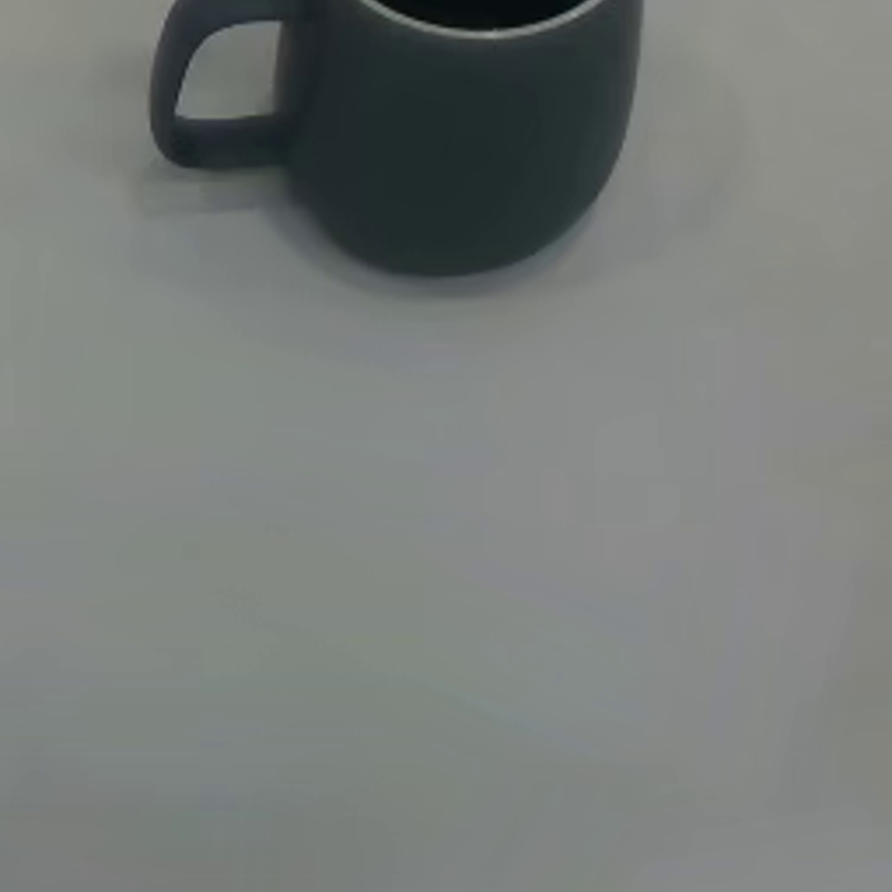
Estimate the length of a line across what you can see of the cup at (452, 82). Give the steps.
Physical size: about 12.2 cm
Endpoints: (152, 82), (634, 82)
Apparent size = 634 - 152 = 482 px
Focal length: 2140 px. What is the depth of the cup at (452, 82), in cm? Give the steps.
Distance = focal length * physical size / apparent size = 2140 * 12.2 / 482 = 54.2 cm
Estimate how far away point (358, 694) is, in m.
0.53
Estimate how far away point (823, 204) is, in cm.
58.6
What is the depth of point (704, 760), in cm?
51.6
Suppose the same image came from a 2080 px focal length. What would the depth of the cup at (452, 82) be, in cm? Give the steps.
Distance = focal length * physical size / apparent size = 2080 * 12.2 / 482 = 52.6 cm
